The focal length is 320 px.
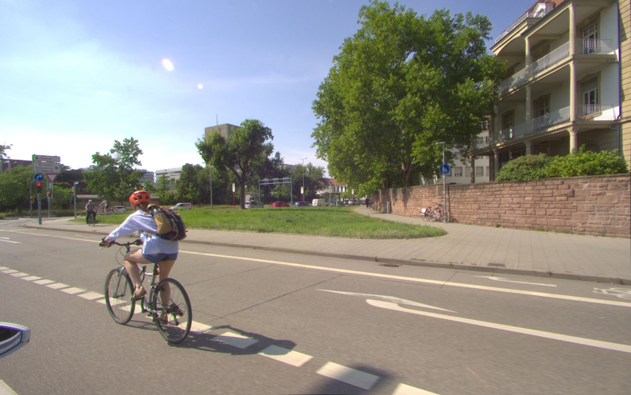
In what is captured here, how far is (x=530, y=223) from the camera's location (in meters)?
14.6

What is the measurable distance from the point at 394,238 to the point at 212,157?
102 ft

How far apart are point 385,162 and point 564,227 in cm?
2380

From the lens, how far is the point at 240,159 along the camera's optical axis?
128ft

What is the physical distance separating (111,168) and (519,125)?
71.7 meters

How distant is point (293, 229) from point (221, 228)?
460cm

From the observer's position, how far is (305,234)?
45.4 feet

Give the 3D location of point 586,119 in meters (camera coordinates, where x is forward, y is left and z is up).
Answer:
(24.01, -20.11, 6.00)

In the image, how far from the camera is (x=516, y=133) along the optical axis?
32.2 m

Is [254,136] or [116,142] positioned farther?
[116,142]

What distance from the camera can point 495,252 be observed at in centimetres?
922

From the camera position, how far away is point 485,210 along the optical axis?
1686 centimetres

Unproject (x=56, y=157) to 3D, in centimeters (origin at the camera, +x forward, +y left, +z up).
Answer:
(2563, 2060, 350)

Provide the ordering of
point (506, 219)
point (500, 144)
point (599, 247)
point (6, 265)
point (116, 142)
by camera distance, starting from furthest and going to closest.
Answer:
point (116, 142) → point (500, 144) → point (506, 219) → point (599, 247) → point (6, 265)

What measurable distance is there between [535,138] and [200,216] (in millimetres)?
27062

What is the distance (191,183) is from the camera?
2791 inches

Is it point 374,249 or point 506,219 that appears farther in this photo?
point 506,219

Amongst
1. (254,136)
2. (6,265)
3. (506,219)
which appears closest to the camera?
(6,265)

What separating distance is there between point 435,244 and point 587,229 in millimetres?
6833

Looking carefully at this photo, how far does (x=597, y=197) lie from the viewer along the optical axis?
12345 mm

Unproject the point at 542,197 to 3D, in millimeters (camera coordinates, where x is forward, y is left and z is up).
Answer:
(14060, -9879, 239)

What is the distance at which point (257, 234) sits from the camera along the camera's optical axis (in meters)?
14.6

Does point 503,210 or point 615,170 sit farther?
point 503,210
